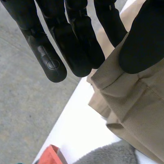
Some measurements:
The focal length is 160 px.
What's nearer the camera in this picture, the spot at 63,145 or the spot at 24,119?
the spot at 63,145
Which is the more faraway one, the spot at 16,24 or the spot at 116,156?
the spot at 16,24
Could you check which is nearer to the camera, the spot at 52,158 or the spot at 42,114?
the spot at 52,158
